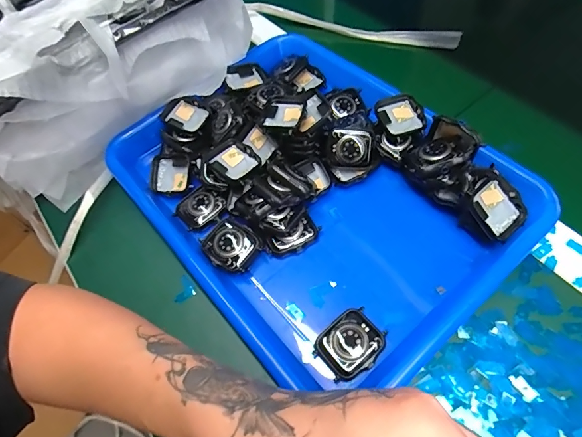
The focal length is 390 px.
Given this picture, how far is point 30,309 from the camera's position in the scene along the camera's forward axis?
0.253m

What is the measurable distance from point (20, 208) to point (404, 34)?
58.1 centimetres

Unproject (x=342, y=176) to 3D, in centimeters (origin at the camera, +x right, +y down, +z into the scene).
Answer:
(4.6, -3.8, 34.9)

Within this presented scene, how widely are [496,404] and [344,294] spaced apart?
0.121 m

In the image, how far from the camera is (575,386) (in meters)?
0.252

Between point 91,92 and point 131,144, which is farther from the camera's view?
point 131,144

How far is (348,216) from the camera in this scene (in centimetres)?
33.5

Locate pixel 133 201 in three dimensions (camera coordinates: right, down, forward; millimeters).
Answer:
(-149, -16, 364)

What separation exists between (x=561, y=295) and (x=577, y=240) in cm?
5.1

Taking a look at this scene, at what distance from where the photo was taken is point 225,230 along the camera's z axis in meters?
0.317

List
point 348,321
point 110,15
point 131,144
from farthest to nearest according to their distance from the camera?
point 131,144
point 110,15
point 348,321

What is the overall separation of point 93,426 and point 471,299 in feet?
3.357

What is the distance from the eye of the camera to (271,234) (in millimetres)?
320

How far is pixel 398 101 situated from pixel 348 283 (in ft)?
0.563

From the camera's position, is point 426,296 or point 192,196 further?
point 192,196

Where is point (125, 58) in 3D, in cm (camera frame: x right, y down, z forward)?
(-13.6, -13.2, 31.8)

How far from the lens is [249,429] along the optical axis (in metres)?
0.167

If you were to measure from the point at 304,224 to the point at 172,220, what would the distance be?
0.119 metres

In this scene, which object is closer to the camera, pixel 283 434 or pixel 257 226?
pixel 283 434

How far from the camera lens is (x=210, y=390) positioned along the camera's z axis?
0.185m

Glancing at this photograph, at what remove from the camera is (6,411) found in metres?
0.271

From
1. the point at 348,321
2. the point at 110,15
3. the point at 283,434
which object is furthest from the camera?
the point at 110,15

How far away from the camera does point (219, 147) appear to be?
0.349 meters
